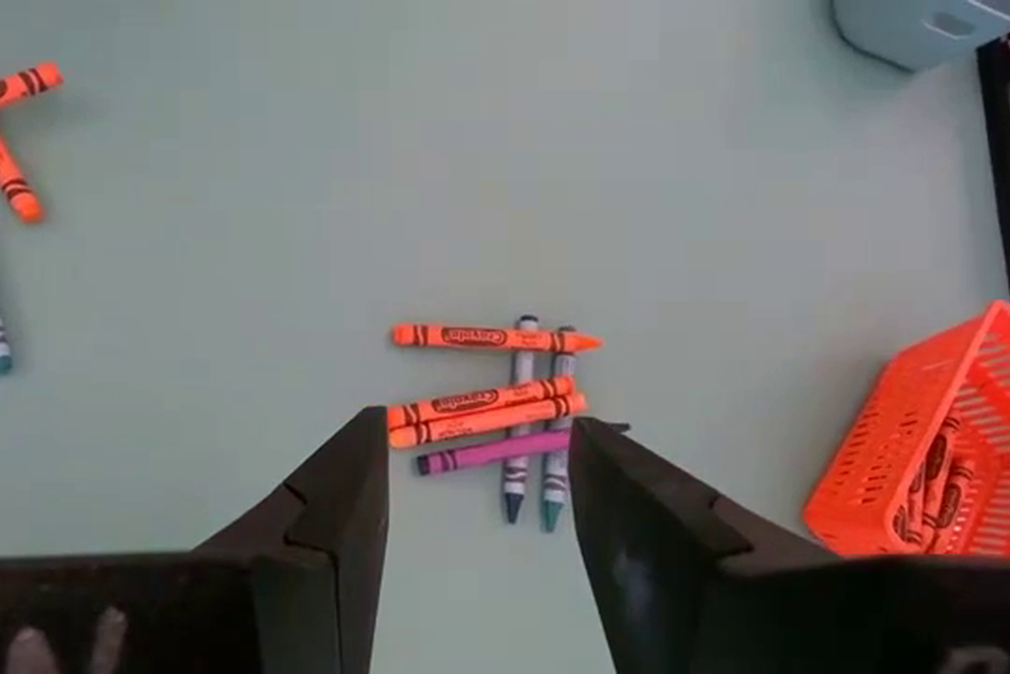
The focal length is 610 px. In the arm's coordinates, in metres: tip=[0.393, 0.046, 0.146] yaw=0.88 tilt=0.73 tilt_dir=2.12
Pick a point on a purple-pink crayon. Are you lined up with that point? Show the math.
Purple-pink crayon: pixel (442, 461)
Where the gripper would land if it went straight down: (351, 498)
Gap right in the picture: about 0.036 m
Gap up in the picture: about 0.015 m
Picture right, in the arm's axes = (cos(yaw), sin(yaw)) = (cos(0.88), sin(0.88)) = (0.637, 0.771)
Picture up, in the arm's axes = (-sin(yaw), cos(yaw)) = (-0.771, 0.637)
Move = gap right * picture right + gap up * picture up = 0.036 * (0.637, 0.771) + 0.015 * (-0.771, 0.637) = (0.011, 0.037) m
Target = tip + move = (0.393, 0.046) + (0.011, 0.037) = (0.404, 0.083) m
Distance to move = sqrt(0.011^2 + 0.037^2) = 0.039 m
Lined up (within 0.02 m)? 0.039 >= 0.02, so no
